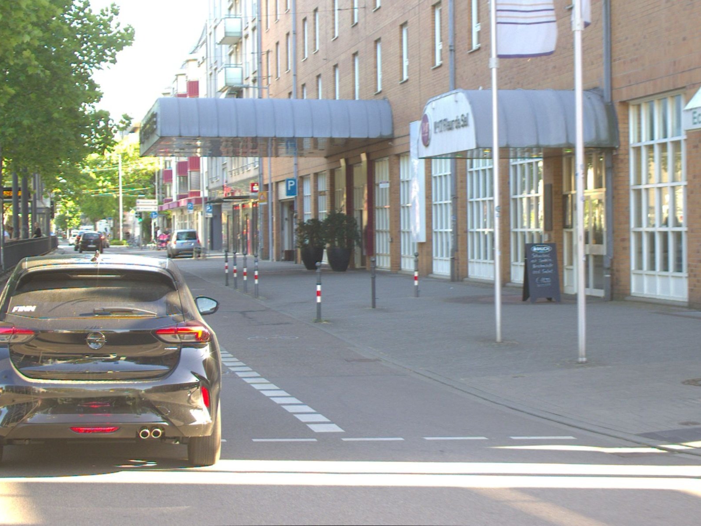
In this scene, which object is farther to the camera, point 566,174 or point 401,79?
point 401,79

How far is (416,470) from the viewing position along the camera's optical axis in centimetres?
1017

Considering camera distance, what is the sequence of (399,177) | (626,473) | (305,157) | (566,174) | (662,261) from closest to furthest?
1. (626,473)
2. (662,261)
3. (566,174)
4. (399,177)
5. (305,157)

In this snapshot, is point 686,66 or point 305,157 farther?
point 305,157

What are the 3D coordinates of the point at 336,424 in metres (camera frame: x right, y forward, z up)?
(-0.11, 12.62, -1.34)

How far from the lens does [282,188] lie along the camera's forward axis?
78.4m

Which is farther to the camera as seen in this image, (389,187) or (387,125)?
(389,187)

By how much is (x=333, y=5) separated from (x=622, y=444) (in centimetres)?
5170

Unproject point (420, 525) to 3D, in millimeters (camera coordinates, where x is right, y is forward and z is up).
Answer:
(389, 8297, -1438)

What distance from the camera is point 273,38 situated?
7840 cm

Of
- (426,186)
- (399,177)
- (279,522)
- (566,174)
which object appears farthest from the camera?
(399,177)

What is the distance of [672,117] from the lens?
27238 mm

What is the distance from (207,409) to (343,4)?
50.6 meters

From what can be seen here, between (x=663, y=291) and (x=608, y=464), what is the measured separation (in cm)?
1755

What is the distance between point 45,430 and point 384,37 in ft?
142

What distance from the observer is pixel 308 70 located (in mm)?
66907

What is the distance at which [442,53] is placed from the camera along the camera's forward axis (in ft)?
142

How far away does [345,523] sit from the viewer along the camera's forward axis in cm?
829

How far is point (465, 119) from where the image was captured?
29.8 m

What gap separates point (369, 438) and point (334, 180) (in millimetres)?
51216

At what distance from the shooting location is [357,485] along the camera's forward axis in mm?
9565

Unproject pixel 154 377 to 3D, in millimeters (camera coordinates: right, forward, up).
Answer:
(-1209, 9248, -700)

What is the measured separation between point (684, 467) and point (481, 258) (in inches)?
1155
